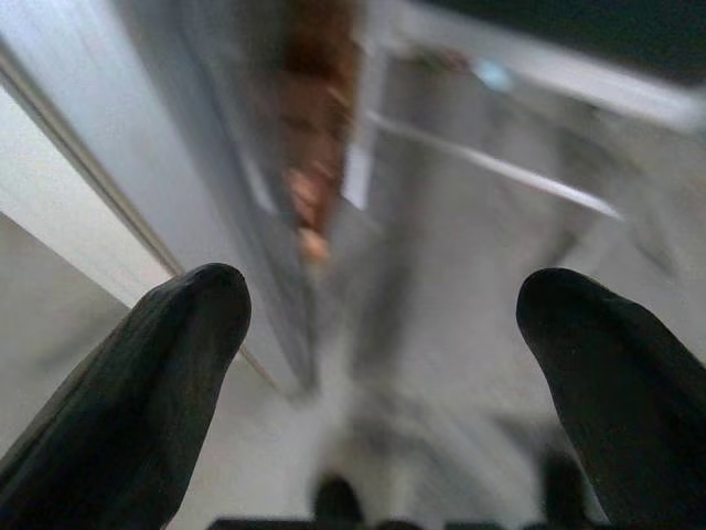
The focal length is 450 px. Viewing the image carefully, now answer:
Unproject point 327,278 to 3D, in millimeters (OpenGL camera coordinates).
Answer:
(-54, -24, -787)

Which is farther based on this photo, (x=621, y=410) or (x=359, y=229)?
(x=359, y=229)

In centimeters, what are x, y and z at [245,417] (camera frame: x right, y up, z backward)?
(-16.9, -23.0, -67.5)

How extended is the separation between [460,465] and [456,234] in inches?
15.41

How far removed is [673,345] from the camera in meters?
0.068

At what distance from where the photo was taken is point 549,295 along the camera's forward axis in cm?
9.2

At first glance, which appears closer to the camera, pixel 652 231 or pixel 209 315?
pixel 209 315

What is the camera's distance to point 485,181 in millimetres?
854

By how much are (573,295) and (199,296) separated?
6.9 cm

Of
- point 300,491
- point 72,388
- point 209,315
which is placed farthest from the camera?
point 300,491

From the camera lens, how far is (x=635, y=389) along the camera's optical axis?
0.067 metres

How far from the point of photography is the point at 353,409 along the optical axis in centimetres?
68.2

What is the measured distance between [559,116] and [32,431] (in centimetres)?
99.2

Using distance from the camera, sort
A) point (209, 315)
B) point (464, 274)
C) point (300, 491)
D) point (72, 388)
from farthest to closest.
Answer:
point (464, 274) > point (300, 491) > point (209, 315) > point (72, 388)

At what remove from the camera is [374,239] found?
0.826 metres

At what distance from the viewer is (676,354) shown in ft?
0.217

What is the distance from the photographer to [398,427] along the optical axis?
0.673 metres

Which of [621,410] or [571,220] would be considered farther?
[571,220]

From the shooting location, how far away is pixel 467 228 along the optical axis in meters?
0.834

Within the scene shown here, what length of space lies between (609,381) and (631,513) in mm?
19

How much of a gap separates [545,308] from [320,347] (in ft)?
2.129

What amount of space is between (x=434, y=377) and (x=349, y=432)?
0.512 ft

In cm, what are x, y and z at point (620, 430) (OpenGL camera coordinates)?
(4.1, -2.6, -7.1)
